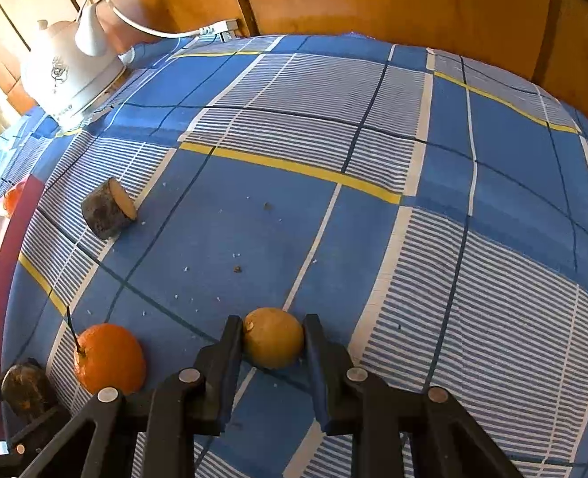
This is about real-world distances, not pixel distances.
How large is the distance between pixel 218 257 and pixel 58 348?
14.1 cm

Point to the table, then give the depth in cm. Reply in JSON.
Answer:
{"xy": [367, 224], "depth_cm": 13.9}

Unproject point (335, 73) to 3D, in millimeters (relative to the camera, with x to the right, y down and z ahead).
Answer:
(39, -145, 207)

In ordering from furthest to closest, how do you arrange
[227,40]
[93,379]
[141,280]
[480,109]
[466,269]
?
[227,40]
[480,109]
[141,280]
[466,269]
[93,379]

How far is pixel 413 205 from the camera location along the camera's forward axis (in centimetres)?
13.8

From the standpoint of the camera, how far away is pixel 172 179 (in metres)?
0.179

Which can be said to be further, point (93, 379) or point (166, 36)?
point (166, 36)

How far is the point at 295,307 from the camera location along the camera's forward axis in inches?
4.98

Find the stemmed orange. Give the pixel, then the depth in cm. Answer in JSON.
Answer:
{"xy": [110, 358], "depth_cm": 9.6}

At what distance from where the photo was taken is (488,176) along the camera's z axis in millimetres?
138

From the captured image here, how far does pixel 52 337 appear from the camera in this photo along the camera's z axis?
130 millimetres

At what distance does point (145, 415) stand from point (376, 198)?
0.143m

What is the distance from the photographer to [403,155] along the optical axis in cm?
15.3

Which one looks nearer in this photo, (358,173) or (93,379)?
(93,379)

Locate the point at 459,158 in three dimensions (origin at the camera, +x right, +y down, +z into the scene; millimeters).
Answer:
(107, -52, 146)

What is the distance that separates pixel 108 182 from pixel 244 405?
156 millimetres

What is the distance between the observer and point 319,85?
0.201 metres

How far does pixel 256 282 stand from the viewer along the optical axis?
135 millimetres

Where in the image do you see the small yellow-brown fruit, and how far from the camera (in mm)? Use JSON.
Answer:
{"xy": [274, 337], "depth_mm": 103}

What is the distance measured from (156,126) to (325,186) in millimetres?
173
